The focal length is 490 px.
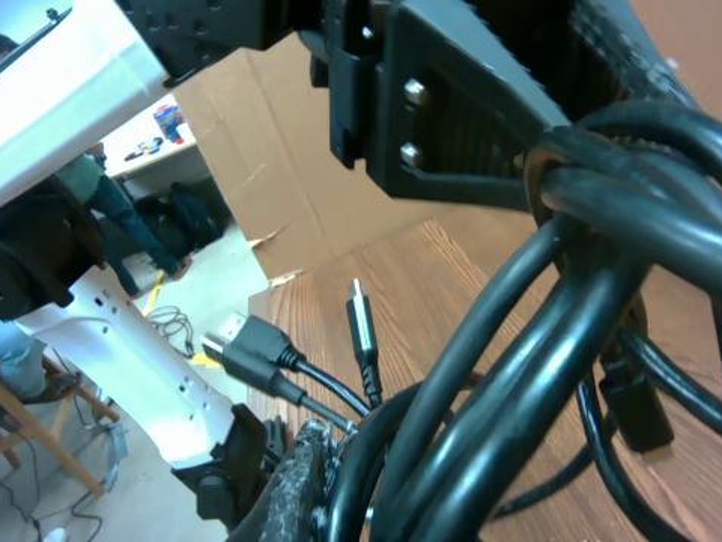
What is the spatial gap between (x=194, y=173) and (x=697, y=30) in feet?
12.222

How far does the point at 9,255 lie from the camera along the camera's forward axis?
12.92 inches

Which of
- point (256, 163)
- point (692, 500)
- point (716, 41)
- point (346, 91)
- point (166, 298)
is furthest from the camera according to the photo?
point (166, 298)

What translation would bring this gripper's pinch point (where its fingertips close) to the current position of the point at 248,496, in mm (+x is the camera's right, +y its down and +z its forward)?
(-109, 182, 376)

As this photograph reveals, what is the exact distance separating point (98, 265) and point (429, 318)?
1.667 ft

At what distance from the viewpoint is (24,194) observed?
0.349m

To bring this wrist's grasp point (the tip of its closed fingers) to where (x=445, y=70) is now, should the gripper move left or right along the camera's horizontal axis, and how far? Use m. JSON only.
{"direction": "right", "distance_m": 0.022}

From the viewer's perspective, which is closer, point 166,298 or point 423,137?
point 423,137

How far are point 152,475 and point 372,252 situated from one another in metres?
1.331

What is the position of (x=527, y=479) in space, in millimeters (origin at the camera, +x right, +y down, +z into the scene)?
(172, 216, 501)

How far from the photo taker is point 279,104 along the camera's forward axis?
0.906 meters

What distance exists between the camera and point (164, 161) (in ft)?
12.580

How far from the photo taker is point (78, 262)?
0.370m

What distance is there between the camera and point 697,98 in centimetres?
72.6

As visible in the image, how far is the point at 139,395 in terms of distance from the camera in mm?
410

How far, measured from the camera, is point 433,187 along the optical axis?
15.7cm

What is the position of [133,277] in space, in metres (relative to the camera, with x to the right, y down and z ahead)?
(-1.760, 0.052, 3.796)

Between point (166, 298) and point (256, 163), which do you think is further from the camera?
point (166, 298)

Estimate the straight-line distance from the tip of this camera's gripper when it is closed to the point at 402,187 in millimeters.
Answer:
95

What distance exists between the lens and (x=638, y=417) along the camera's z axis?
0.123 metres

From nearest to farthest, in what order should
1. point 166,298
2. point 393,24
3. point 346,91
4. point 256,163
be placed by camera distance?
1. point 393,24
2. point 346,91
3. point 256,163
4. point 166,298

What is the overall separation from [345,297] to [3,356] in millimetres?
1291

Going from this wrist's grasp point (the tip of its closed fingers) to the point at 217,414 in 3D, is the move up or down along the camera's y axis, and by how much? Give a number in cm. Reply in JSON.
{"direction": "down", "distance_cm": 9.8}

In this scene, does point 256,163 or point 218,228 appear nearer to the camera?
point 256,163

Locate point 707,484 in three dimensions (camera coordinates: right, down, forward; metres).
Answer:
(0.318, 0.195, 0.437)

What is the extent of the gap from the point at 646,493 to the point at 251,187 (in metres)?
0.800

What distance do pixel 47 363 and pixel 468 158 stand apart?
2.224m
